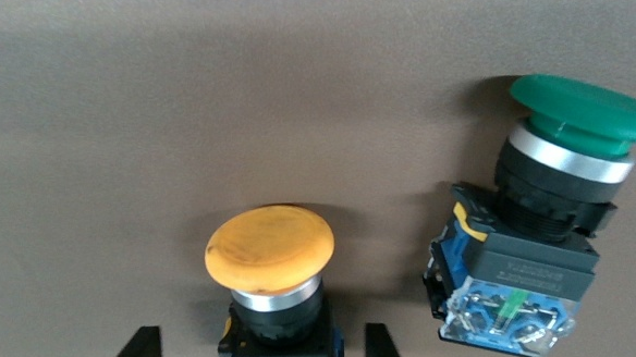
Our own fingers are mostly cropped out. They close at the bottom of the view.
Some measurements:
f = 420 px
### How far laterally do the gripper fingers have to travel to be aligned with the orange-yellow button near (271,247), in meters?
0.005 meters to the right

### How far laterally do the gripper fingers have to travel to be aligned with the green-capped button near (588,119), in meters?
0.079 meters to the right

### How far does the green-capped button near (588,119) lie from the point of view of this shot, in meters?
0.096 meters

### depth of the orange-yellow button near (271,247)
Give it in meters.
0.121 meters

